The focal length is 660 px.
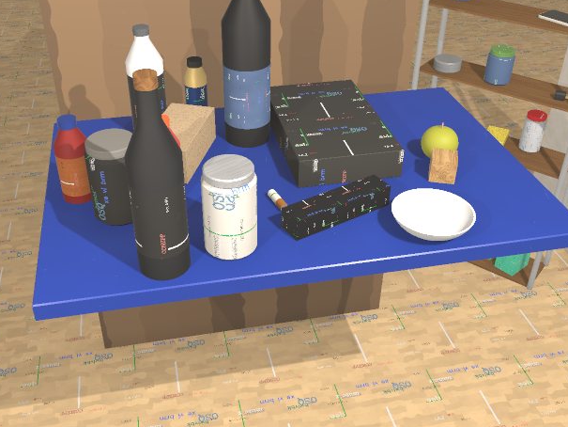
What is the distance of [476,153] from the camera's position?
49.51 inches

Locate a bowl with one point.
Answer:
(433, 213)

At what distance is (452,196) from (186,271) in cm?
44.5

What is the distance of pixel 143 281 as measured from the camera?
945 mm

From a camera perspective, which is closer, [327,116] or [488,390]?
[327,116]

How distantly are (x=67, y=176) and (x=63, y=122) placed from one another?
9.2cm

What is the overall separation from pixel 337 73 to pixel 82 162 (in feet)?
2.601

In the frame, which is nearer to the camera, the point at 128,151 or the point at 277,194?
the point at 128,151

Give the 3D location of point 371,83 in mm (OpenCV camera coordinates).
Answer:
(221, -330, 1689)

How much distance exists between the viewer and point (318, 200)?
1.052 metres

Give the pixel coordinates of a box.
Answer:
(331, 134)

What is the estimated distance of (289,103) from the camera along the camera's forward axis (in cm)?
129.7

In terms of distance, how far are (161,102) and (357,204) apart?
0.444 meters

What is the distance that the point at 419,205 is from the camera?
1094 mm

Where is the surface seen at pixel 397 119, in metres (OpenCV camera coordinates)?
(0.232, -0.191, 1.366)

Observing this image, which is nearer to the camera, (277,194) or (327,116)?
(277,194)

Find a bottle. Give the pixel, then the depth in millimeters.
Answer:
[195,83], 1300 millimeters

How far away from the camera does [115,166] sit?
0.984m

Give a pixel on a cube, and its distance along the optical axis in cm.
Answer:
(443,166), 115.3 cm

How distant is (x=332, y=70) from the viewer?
1.643 metres

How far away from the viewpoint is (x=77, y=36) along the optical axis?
1.450 m
